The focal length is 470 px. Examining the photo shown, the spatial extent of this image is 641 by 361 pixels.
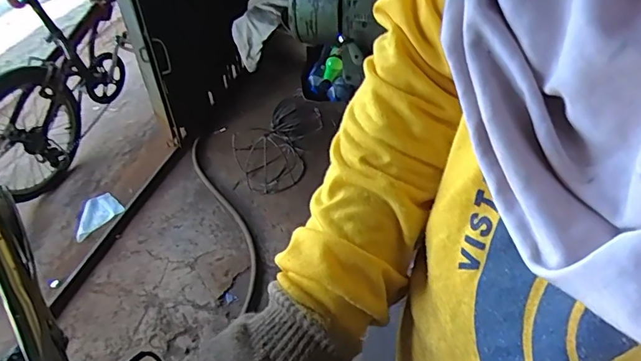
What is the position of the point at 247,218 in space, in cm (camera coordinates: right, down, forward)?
(-24.8, 13.0, 159.5)

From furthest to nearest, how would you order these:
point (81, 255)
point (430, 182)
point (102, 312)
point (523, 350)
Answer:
1. point (81, 255)
2. point (102, 312)
3. point (430, 182)
4. point (523, 350)

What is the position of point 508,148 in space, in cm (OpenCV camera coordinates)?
(6.8, -1.2, 17.1)

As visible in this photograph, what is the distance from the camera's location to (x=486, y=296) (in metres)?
0.23

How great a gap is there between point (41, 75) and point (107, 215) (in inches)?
20.01

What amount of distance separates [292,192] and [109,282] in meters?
0.65

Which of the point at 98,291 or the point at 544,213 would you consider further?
the point at 98,291

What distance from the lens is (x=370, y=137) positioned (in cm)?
30.9

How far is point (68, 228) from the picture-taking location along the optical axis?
1.57 metres

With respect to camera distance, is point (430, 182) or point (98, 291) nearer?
point (430, 182)

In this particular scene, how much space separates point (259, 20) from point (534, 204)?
5.300ft

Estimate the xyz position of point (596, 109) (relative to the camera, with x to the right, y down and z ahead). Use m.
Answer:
(0.092, -0.023, 0.156)

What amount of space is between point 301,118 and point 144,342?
98.0 cm

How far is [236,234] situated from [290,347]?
1292 millimetres

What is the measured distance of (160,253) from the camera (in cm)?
149.2

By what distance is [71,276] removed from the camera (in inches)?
55.88

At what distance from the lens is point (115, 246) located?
59.10 inches

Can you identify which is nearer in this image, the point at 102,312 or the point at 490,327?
the point at 490,327

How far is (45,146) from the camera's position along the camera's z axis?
1639mm

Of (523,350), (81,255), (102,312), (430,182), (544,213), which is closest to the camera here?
(544,213)

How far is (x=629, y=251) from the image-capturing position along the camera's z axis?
138 millimetres

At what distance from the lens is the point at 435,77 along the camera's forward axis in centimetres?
29.6
